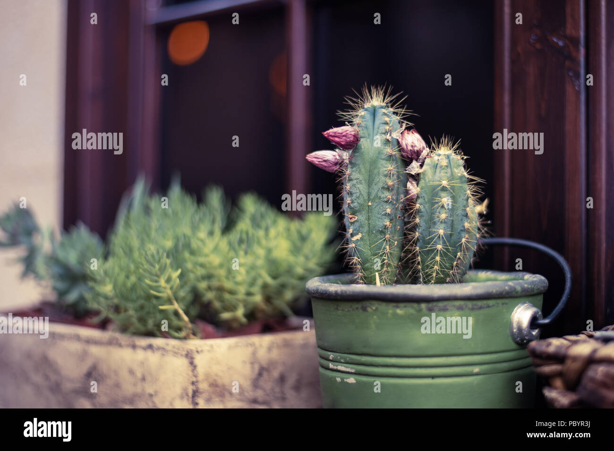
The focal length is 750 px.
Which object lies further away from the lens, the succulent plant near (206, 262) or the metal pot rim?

The more distant is the succulent plant.

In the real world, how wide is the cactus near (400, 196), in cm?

7.7 centimetres

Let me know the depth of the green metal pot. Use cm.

The camera is 40.7 centimetres from the green metal pot.

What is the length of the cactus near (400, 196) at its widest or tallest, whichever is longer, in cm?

Around 11.8 centimetres, longest side.

